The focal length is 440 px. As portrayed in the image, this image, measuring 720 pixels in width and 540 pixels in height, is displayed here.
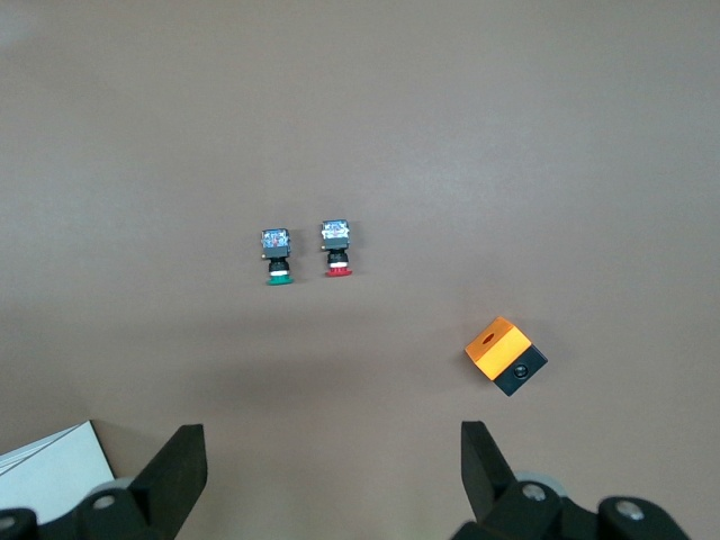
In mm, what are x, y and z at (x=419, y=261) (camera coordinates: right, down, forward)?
(82, -15, 638)

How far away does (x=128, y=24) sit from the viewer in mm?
625

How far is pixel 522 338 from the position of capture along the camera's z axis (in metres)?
0.56

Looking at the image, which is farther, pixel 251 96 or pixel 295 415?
pixel 295 415

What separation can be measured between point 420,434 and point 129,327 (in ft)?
1.56

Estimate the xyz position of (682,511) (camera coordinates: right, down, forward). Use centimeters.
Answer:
(48.5, 36.3, 65.6)

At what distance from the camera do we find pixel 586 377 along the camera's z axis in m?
0.64

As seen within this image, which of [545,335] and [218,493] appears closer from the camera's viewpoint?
[545,335]

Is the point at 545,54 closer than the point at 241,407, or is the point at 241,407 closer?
the point at 545,54

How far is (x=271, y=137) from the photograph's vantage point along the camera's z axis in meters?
0.63

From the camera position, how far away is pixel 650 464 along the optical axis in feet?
2.13

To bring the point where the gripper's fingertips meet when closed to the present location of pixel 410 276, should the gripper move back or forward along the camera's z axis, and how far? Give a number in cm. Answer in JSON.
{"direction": "forward", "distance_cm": 47.7}

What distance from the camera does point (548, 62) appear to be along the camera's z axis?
1.980 feet

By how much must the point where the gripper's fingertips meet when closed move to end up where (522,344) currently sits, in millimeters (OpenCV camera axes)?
(218, 35, 400)

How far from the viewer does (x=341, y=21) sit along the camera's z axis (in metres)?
0.61

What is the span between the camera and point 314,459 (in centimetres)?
67.5

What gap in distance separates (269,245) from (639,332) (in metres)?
0.55

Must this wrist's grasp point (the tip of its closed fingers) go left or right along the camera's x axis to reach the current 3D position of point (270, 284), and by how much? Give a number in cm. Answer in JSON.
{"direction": "left", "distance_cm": 12.3}

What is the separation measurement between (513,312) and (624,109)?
32.4 centimetres

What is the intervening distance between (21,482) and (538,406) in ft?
2.31

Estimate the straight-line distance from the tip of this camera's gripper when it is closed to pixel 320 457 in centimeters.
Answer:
56.2

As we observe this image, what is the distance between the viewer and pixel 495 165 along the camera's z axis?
0.62 meters

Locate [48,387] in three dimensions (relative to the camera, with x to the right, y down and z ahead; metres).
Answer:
(-0.495, 0.183, 0.681)

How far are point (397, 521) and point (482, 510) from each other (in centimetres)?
63.8

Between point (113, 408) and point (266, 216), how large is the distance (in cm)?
39.1
